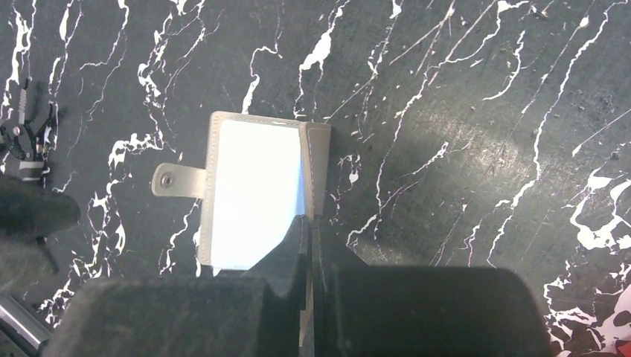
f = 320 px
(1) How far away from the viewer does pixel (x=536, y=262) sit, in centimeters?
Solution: Seen from the camera, pixel (x=536, y=262) lies at a depth of 18.1 centimeters.
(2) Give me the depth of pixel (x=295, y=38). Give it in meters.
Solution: The estimated depth of pixel (x=295, y=38) from the camera is 0.215 meters.
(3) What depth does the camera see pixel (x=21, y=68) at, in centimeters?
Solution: Seen from the camera, pixel (x=21, y=68) lies at a depth of 30.6 centimeters.
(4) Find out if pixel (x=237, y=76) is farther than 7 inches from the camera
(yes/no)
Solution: yes
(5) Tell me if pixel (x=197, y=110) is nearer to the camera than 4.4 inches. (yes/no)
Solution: no
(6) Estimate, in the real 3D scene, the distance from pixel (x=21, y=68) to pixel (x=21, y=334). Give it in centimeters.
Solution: Pixel (x=21, y=68) and pixel (x=21, y=334) are 27.7 centimeters apart.
